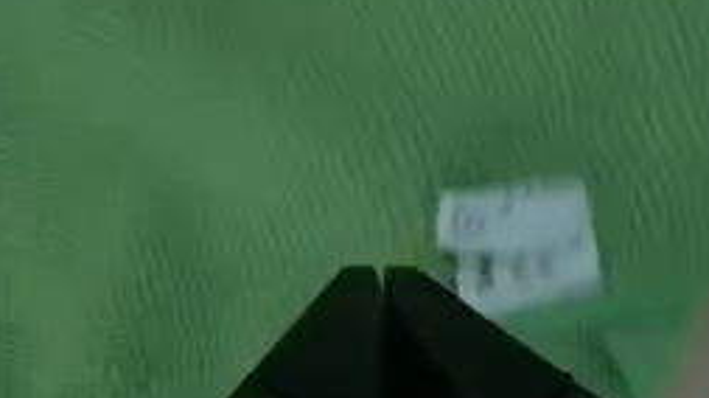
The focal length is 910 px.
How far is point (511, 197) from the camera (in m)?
0.149
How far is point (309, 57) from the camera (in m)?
0.155
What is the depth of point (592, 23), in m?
0.148
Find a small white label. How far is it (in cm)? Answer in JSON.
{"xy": [519, 242], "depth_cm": 14.8}
